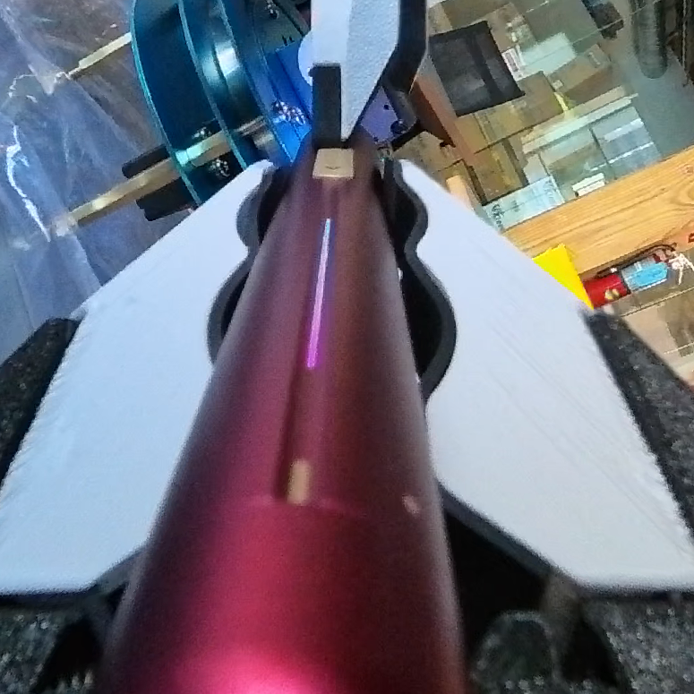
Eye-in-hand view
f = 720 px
Question: The red screwdriver at (x=282, y=547) from the point at (x=500, y=576), distance, in centimetres?
Answer: About 2.8 cm

Question: Measure how much further back the point at (x=684, y=41) is relative to the point at (x=682, y=401). Report lengths in centimetres.
Answer: About 417.2 cm

Question: I'm wondering how far the point at (x=130, y=445) is from the point at (x=682, y=401). Report lengths in centimetres.
Answer: About 6.1 cm

Question: Could you estimate how far the point at (x=329, y=420) is from the camera, in centimetres?
Answer: About 6.2 cm

Question: Estimate depth: the point at (x=500, y=576). Report lengths in centimetres.
Answer: About 7.1 cm

Question: Between the point at (x=401, y=326) and the red screwdriver at (x=282, y=547), which is further from where the shot was taken?
Answer: The point at (x=401, y=326)

Question: How far off is the point at (x=672, y=161) from whoever took this picture, in centimetres?
Answer: About 259.5 cm

